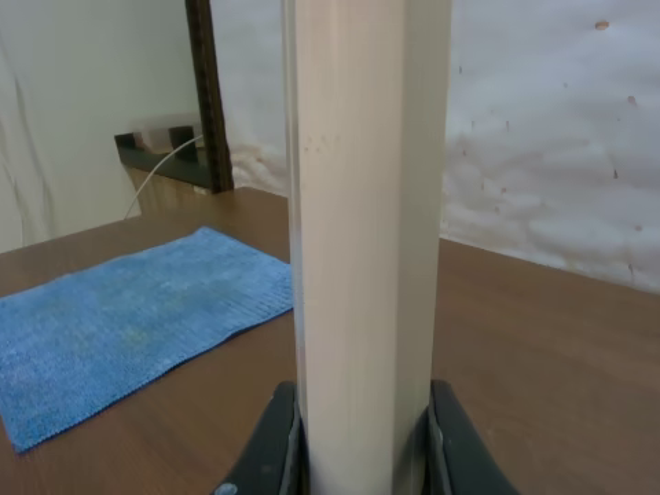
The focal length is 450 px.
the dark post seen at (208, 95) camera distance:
36.5 inches
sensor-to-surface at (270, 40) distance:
30.1 inches
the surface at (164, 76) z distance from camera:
62.8 inches
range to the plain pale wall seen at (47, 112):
55.5 inches
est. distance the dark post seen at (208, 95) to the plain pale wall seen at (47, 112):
30.7 inches
